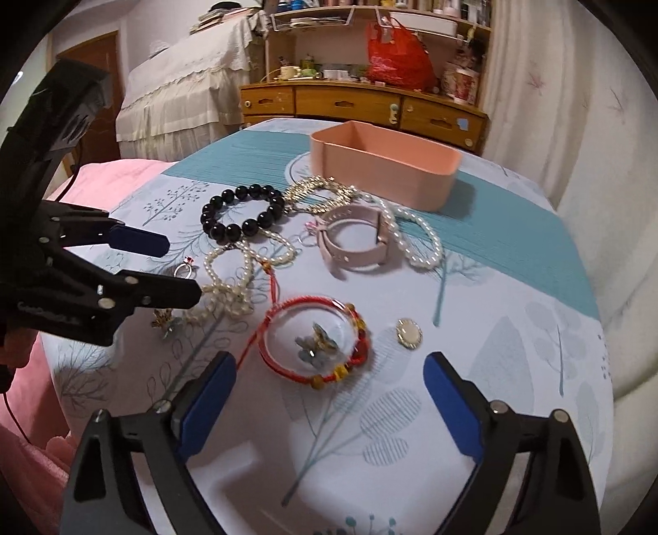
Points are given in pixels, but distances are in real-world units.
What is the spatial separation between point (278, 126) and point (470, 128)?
76.4cm

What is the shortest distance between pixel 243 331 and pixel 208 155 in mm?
373

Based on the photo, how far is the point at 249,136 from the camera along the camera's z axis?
0.429 meters

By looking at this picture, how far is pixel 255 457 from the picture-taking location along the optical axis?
0.330 ft

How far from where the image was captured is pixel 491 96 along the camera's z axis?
0.643m

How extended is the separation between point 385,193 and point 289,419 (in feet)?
0.751

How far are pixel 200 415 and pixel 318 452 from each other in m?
0.066

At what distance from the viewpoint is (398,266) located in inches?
7.44

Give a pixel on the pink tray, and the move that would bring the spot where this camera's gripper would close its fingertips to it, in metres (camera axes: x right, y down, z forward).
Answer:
[383,173], offset (0.053, -0.149, 0.108)

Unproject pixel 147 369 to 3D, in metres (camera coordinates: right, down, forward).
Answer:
(-0.119, 0.056, 0.126)

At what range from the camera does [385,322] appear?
0.156 metres

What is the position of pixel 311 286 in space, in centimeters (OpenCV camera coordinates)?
(-1.3, 0.2, 17.5)

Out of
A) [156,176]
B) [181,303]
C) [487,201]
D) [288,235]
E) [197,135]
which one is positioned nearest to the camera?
[181,303]

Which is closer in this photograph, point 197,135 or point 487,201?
point 487,201

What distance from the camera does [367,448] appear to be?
10.6 centimetres

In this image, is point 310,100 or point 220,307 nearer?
point 220,307

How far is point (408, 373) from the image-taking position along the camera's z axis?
13.3 centimetres

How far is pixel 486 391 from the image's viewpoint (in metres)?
0.122

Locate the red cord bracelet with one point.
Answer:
(316,340)
